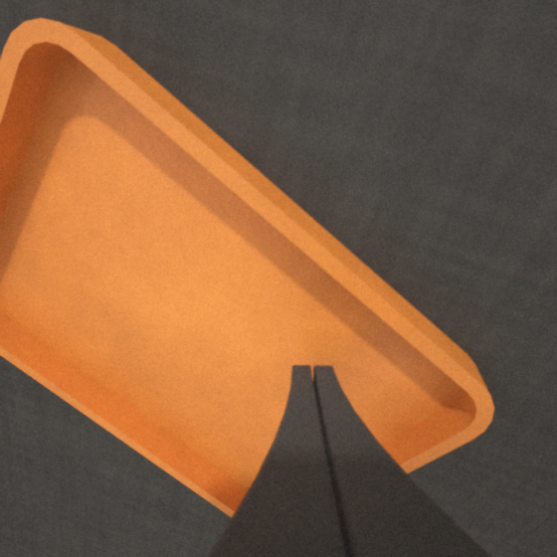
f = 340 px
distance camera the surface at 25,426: Relative to the camera, the surface at 25,426 sits at a depth of 0.182 metres.
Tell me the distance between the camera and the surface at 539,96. The depth of the surface at 539,96 is 0.082 metres.
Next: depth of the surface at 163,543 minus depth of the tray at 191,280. The surface at 163,543 is more remote from the camera than the tray at 191,280 by 0.084 metres.
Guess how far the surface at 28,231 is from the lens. The surface at 28,231 appears at a camera distance of 0.125 metres.
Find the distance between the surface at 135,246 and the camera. In this image, the depth of the surface at 135,246 is roughly 0.119 metres.
